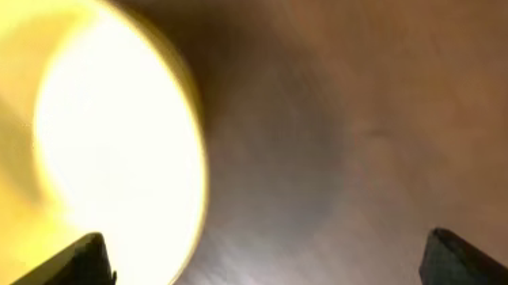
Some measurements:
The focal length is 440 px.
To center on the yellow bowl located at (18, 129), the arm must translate left.
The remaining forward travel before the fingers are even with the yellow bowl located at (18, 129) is 8.0 centimeters.
